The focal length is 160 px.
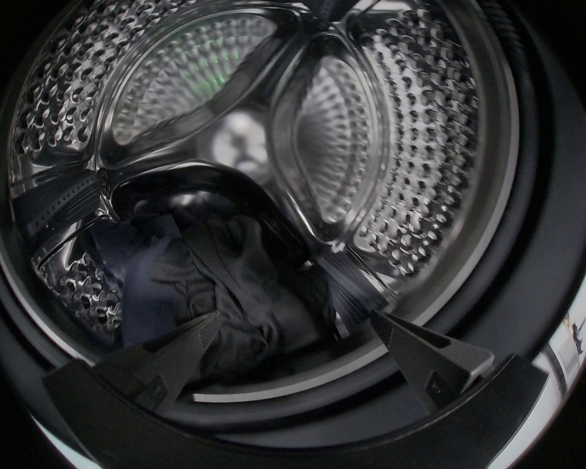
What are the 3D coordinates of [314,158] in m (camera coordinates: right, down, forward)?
(0.032, -0.115, 0.224)

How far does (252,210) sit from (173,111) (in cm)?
18.4

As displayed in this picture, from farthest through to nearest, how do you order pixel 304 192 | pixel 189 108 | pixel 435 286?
pixel 304 192, pixel 189 108, pixel 435 286

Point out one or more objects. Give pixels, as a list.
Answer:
- drum [421,134]

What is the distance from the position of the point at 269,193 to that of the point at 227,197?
0.06 metres

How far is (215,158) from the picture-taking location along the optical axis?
0.596 feet

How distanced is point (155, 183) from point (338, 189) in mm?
289

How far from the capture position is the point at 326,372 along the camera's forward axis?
0.08m

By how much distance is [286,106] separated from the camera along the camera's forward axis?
17.1cm

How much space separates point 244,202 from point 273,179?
0.06 meters

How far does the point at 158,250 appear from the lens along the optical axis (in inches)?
4.83

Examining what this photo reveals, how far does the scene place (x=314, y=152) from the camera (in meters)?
0.22

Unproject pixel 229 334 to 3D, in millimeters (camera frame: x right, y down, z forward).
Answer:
(-54, 84, 114)

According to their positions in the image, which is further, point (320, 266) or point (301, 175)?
point (320, 266)

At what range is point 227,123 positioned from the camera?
16.3 cm

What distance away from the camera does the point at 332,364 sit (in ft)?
0.29

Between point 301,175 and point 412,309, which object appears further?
point 301,175

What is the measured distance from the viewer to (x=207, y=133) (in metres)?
0.16
